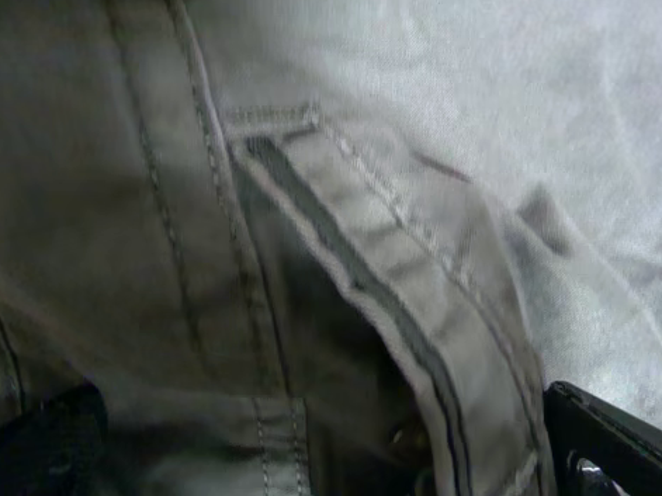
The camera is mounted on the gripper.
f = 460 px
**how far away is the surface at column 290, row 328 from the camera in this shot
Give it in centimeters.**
Roughly 11.2 cm from the viewpoint.

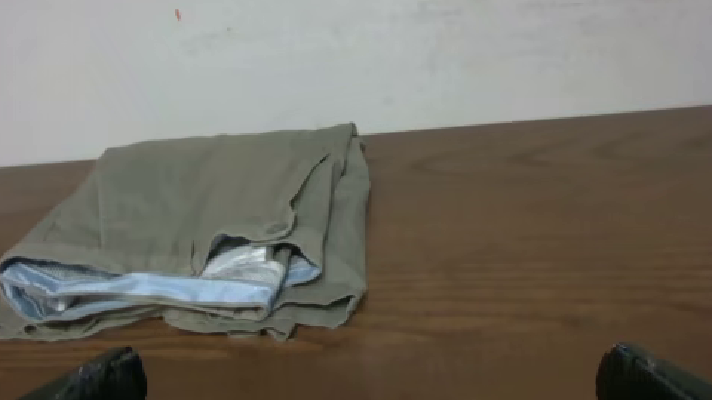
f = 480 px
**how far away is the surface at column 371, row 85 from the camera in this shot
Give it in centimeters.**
Roughly 59.2 cm from the viewpoint.

